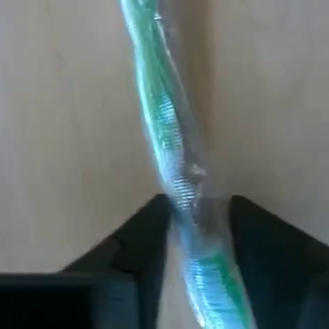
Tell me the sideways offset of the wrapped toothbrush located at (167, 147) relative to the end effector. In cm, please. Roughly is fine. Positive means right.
-1

